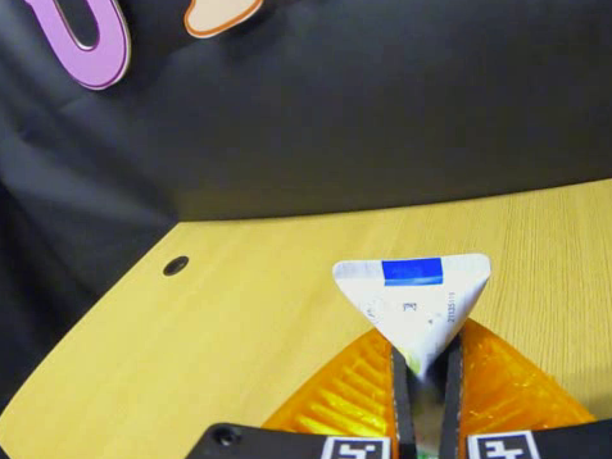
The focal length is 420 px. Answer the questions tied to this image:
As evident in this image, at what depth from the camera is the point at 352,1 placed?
1.210 feet

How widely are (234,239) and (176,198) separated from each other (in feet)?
0.508

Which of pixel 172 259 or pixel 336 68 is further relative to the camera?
pixel 172 259

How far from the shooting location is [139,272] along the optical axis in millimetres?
749

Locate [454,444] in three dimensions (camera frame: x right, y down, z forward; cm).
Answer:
(2.7, 5.6, 7.6)

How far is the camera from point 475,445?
0.069 metres

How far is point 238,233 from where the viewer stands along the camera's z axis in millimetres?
697

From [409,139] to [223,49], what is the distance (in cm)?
27.1

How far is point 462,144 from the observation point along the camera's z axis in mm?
434

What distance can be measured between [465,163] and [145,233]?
0.665 meters

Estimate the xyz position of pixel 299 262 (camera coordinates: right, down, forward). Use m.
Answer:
(-0.010, 0.049, 0.543)

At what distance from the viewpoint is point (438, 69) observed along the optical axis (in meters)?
0.383

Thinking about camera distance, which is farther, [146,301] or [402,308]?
[146,301]

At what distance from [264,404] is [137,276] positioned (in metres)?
0.469

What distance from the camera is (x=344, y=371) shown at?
113 millimetres

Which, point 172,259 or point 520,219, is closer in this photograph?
point 520,219

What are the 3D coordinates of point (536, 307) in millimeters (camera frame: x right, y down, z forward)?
(186, 83, 303)

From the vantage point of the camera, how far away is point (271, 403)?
36.2 cm

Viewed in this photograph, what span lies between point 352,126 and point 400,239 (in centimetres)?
16.6

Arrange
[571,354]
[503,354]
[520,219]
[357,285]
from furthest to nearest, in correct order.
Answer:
[520,219] > [571,354] > [357,285] > [503,354]

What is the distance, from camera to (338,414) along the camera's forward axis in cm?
9.3

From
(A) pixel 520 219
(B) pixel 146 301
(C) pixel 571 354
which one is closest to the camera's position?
(C) pixel 571 354

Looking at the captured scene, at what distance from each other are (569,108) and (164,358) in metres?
0.586
